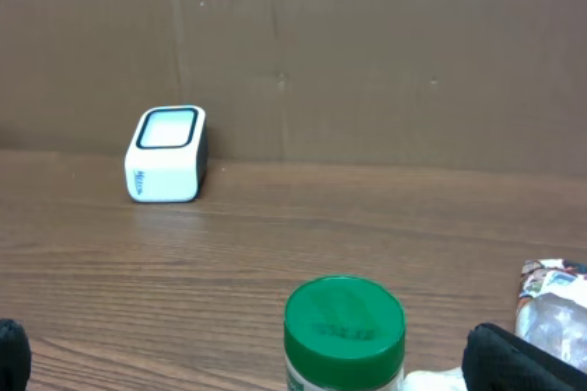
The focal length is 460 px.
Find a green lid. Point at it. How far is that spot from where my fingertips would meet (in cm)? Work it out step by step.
Where the fingertips would meet: at (248, 344), depth ≈ 9.5 cm
Green lid: at (345, 318), depth ≈ 24.1 cm
Forward = object depth - fingertip depth = 24.1 - 9.5 = 14.6 cm
Right of the fingertips ≈ 5.1 cm
Down from the fingertips ≈ 4.1 cm
Straight-line distance = √(forward² + right² + down²) = √(14.6² + 5.1² + 4.1²) = 16.0 cm
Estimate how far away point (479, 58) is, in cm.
52.4
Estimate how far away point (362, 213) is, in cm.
50.2
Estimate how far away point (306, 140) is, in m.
0.634
